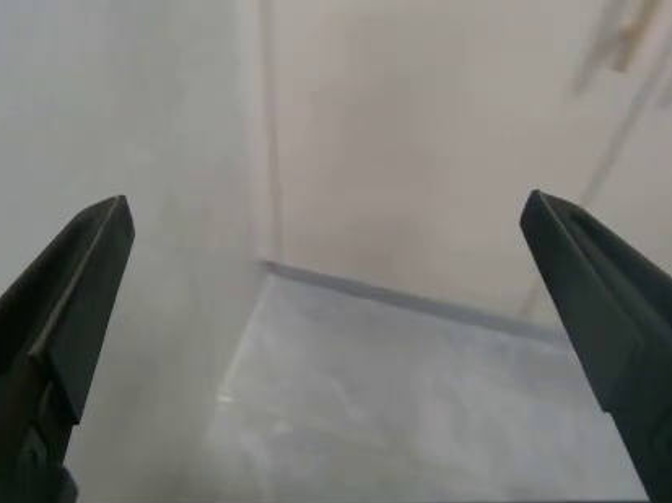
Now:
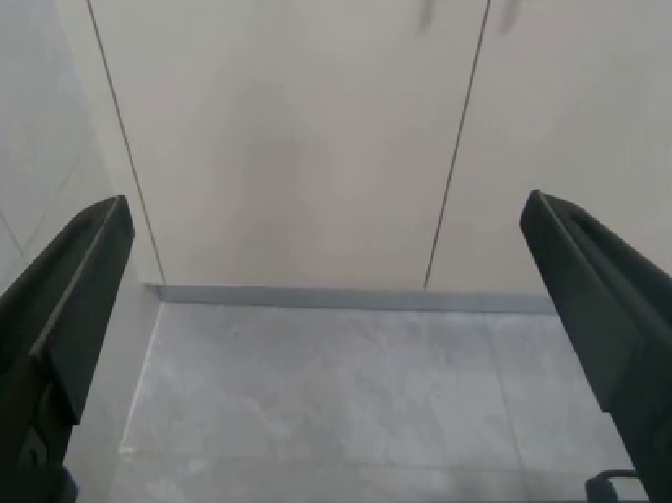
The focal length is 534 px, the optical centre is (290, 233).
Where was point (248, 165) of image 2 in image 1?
[377, 180]
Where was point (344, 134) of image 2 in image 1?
[474, 171]
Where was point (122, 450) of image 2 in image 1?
[221, 398]
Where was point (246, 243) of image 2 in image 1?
[360, 244]
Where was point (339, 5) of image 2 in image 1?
[497, 60]
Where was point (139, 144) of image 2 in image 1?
[283, 145]
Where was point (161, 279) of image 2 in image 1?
[277, 256]
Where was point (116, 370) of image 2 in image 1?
[227, 331]
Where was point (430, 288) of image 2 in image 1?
[527, 318]
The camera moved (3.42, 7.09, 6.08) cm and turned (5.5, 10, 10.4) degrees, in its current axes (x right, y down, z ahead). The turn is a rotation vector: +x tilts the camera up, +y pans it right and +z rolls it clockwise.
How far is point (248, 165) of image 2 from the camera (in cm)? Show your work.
In image 1: (377, 180)
Lens distortion: small
Corrected for the turn = (377, 180) rotated by (-5.5, -10, -10.4) degrees = (277, 225)
Disparity in y = 225 − 165 = 60 px
Pixels from centre = 225 − 233 = -8 px
Depth = (focal length × move down − pixels from centre × move ahead) / disparity = (534 × 7.09 − (-8) × 6.08) / 60 = (3786.06 − (-48.64)) / 60 = 3834.7 / 60 = 63.9 cm
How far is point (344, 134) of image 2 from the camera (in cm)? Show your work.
In image 1: (474, 171)
Lens distortion: small
Corrected for the turn = (474, 171) rotated by (-5.5, -10, -10.4) degrees = (365, 202)
Disparity in y = 202 − 134 = 68 px
Pixels from centre = 202 − 233 = -31 px
Depth = (focal length × move down − pixels from centre × move ahead) / disparity = (534 × 7.09 − (-31) × 6.08) / 68 = (3786.06 − (-188.48)) / 68 = 3974.54 / 68 = 58.4 cm
